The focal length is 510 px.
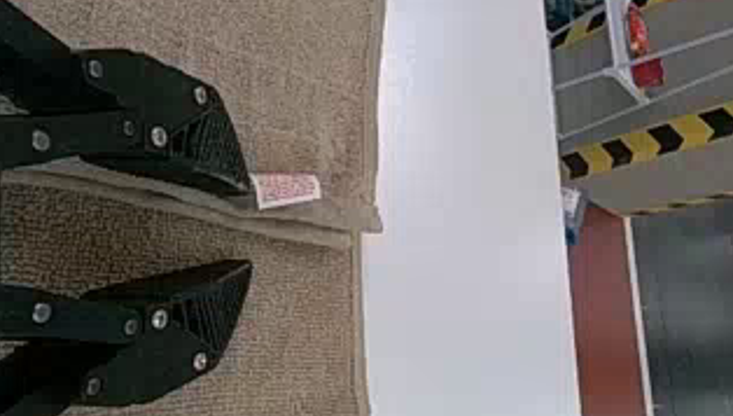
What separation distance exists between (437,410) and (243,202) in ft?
0.510

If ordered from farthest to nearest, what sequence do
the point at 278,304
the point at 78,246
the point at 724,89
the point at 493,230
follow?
the point at 724,89
the point at 493,230
the point at 278,304
the point at 78,246

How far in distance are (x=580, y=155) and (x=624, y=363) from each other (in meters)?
1.124

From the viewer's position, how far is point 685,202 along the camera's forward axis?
236.1cm

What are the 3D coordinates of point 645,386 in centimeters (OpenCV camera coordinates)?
(148.7, 95.4, 251.6)

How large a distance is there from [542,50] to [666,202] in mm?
2345

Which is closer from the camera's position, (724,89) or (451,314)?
(451,314)

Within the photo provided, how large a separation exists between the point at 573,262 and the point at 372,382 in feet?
7.301

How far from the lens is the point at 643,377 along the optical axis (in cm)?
250.6

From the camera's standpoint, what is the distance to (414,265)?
0.286 metres

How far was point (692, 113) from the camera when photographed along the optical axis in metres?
1.771

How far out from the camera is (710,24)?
70.96 inches

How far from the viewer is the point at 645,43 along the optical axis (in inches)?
70.46

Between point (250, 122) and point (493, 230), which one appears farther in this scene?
point (493, 230)

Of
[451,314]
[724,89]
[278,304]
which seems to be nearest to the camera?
[278,304]

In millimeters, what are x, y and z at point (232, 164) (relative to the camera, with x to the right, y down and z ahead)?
(-46, -15, 184)

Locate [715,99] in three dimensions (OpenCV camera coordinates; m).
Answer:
(1.268, -0.398, 1.716)

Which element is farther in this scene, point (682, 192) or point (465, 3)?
point (682, 192)

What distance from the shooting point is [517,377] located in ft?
1.074

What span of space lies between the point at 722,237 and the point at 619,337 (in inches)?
117.34

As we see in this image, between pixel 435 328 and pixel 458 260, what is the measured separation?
4.9 cm

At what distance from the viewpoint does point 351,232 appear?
254mm

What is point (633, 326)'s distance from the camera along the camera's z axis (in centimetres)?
257.7
